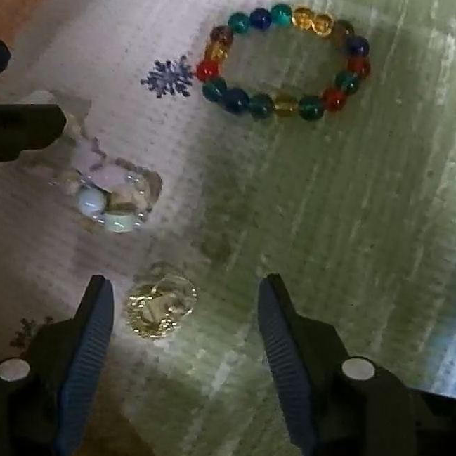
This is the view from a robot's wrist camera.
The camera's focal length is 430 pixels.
### Is the breadth of the gold earring located at (161, 306) smaller than 6.7 cm? (yes/no)
Yes.

### How far away does the gold earring located at (161, 306) sit from the point where this was shot, in cm? Tell me briefly.
Estimated at 14.8 cm.

